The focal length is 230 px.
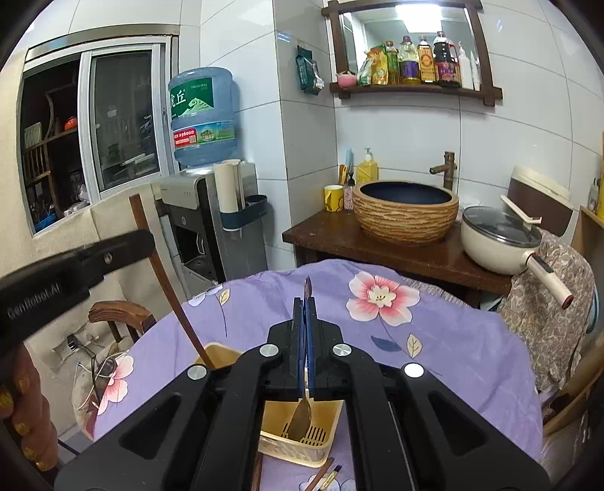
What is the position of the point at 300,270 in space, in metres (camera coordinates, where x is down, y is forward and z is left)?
(0.067, 0.569, 0.004)

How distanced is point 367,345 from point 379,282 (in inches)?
6.18

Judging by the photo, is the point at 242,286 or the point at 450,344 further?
the point at 242,286

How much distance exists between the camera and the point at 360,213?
0.732m

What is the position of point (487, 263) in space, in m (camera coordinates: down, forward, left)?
(0.055, 0.480, -0.504)

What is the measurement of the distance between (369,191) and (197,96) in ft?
2.384

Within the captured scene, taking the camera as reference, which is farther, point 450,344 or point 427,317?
point 427,317

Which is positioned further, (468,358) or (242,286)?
(242,286)

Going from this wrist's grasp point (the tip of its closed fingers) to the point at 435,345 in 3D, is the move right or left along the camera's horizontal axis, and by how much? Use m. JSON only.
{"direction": "right", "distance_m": 0.235}

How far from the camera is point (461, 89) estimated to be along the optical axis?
0.566 m

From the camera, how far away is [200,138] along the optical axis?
0.705 m

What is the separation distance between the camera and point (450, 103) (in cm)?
68.1

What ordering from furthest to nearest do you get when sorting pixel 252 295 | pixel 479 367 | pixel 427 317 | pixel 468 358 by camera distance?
pixel 252 295, pixel 427 317, pixel 468 358, pixel 479 367

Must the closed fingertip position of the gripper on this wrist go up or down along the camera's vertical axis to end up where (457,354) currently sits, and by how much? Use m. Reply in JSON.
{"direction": "down", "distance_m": 0.152}

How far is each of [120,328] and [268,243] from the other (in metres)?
0.708

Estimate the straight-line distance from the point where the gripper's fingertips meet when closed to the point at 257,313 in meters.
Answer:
0.359

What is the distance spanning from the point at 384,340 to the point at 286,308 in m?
0.210

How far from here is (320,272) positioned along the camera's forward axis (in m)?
0.558

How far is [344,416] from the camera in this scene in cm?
25.4

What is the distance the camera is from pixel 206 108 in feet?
2.180

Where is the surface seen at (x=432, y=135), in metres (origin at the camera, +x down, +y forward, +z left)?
(-0.458, 0.791, -0.551)

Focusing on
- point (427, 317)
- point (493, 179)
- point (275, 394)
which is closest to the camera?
point (275, 394)

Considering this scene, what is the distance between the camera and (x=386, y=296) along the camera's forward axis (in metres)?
0.468

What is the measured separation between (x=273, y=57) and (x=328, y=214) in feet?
2.242

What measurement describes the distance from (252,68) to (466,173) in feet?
3.156

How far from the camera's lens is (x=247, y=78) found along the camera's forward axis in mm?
723

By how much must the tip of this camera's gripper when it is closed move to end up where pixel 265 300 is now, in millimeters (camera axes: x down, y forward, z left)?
(86, 361, 79)
